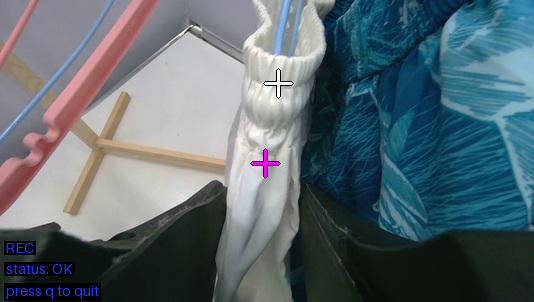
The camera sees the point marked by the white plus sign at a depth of ten centimetres.
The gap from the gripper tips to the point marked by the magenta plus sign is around five centimetres.
